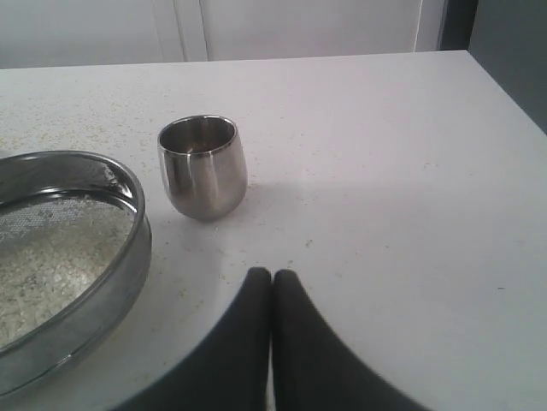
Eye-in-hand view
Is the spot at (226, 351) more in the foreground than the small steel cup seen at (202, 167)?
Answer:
Yes
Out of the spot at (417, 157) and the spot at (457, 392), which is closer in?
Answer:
The spot at (457, 392)
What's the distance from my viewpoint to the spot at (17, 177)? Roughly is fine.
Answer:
14 inches
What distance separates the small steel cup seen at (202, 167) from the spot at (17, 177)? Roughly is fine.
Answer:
6 inches
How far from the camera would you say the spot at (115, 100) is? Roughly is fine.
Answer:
24 inches
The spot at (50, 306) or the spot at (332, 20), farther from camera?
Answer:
The spot at (332, 20)
